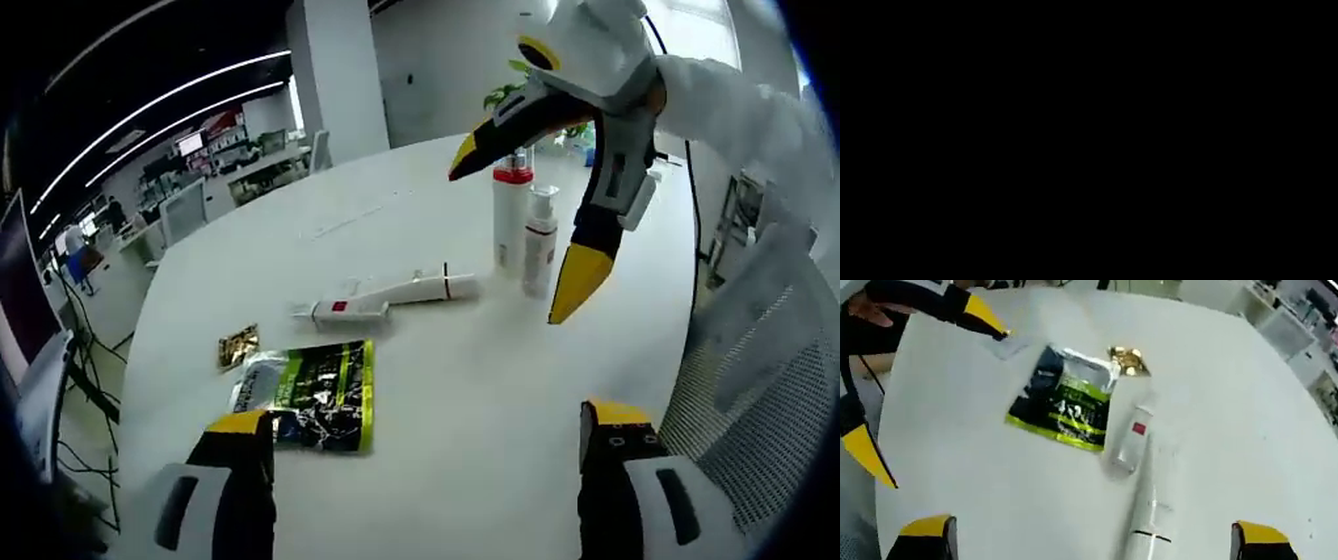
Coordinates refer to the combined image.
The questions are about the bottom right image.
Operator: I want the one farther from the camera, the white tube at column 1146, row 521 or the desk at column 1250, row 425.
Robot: desk
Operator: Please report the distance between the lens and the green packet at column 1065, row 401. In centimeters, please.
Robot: 29.5
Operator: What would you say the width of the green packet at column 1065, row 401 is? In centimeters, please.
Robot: 11.3
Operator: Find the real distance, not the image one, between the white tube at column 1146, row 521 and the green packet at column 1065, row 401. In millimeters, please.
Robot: 170
